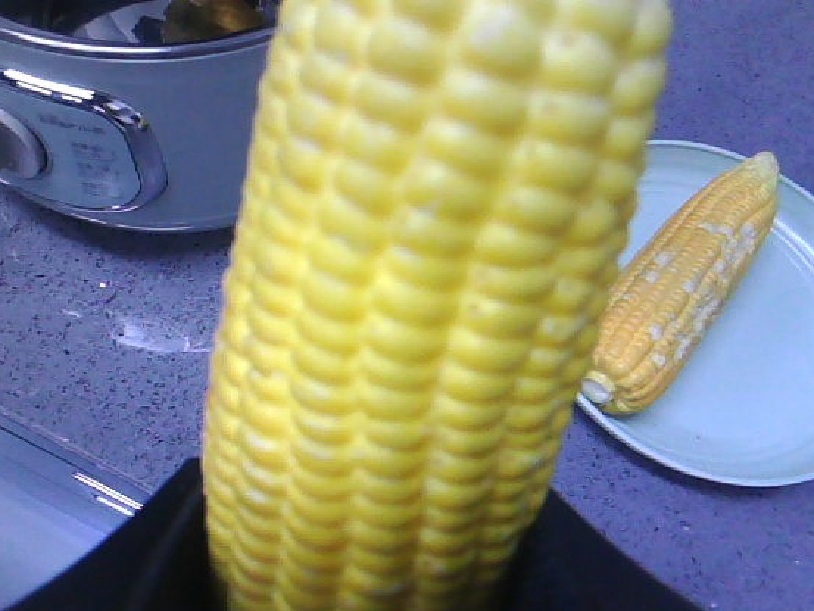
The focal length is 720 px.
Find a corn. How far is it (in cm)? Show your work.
Pixel: (677, 283)
Endpoints: (642, 250), (722, 305)
Apparent size = √((722 − 642)² + (305 − 250)²) = 97 px
Physical size ≈ 4.5 cm
Depth = focal length × physical size / apparent size = 720 × 4.5 / 97 = 33.4 cm
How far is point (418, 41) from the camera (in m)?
0.066
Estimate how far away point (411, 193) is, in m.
0.072
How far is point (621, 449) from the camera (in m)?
0.361
